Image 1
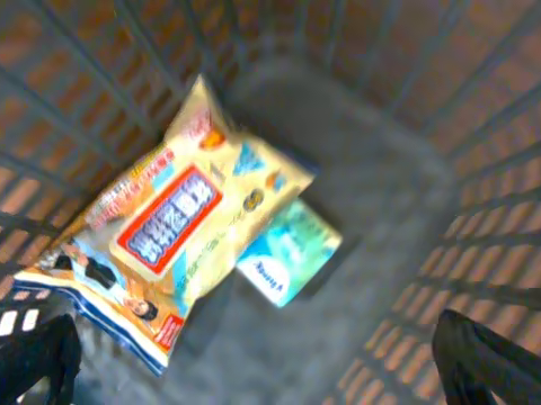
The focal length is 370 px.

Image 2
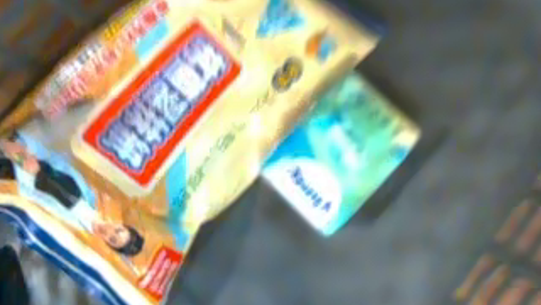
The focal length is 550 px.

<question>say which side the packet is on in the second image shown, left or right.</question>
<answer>left</answer>
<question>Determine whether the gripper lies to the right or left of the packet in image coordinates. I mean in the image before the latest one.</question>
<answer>right</answer>
